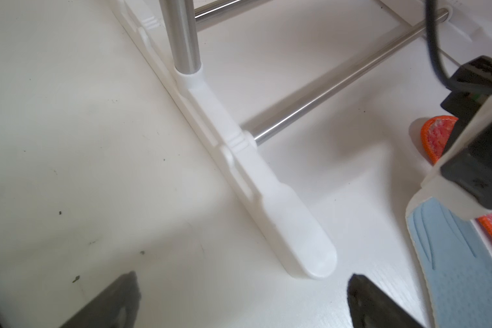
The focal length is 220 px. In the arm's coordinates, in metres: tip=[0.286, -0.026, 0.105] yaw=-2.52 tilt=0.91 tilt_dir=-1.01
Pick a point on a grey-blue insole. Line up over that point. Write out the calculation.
Grey-blue insole: at (481, 319)
Spot straight below the gripper: (235, 279)
Error right in the image ≈ 0.215 m
Error up in the image ≈ -0.032 m
Image right, in the arm's axes = (cos(yaw), sin(yaw)) = (cos(-2.52), sin(-2.52)) = (-0.813, -0.582)
Image up, in the arm's axes = (-sin(yaw), cos(yaw)) = (0.582, -0.813)
Move = error right × image right + error up × image up = 0.215 × (-0.813, -0.582) + (-0.032) × (0.582, -0.813) = (-0.193, -0.099) m
New position = tip + move = (0.286, -0.026) + (-0.193, -0.099) = (0.093, -0.125) m
Length of the move = √((-0.193)² + (-0.099)²) = 0.217 m
Lined up before the move (within 0.02 m)? 0.217 ≥ 0.02, so no
